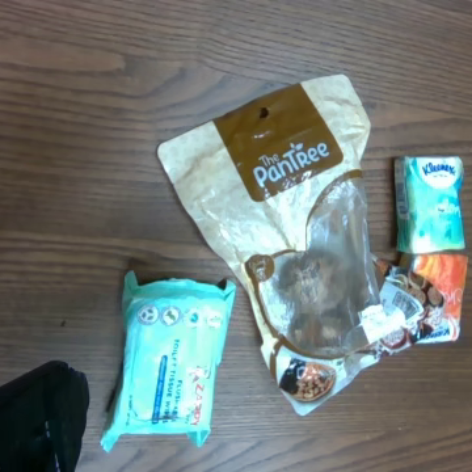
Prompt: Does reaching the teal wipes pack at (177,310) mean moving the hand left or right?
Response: Left

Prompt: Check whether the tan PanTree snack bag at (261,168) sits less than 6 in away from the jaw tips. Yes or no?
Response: No

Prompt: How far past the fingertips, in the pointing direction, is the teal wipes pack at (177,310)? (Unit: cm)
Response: 17.1 cm

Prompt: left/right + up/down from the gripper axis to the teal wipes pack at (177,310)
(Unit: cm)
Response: 7.2 cm left, 10.2 cm down

